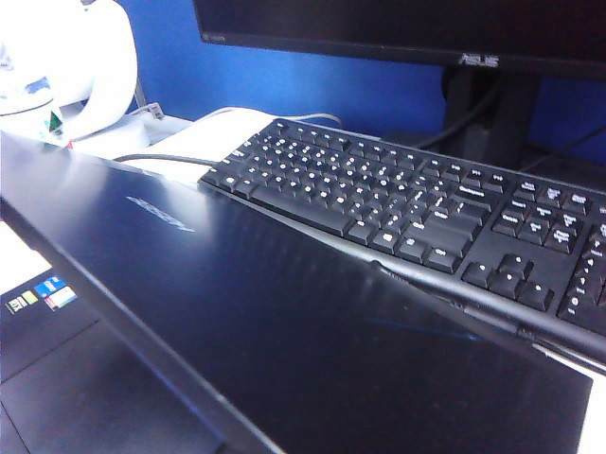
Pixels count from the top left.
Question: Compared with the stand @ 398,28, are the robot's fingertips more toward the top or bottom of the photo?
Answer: The robot's fingertips are nearer the bottom of the photo than the stand @ 398,28.

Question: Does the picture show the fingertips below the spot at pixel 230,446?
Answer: No.

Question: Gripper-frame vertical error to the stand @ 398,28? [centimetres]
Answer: You'd move 3.3 cm up.

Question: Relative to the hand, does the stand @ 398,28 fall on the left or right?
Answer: I'm going with right.

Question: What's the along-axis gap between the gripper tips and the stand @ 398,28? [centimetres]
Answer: The stand @ 398,28 is 33.1 cm ahead.

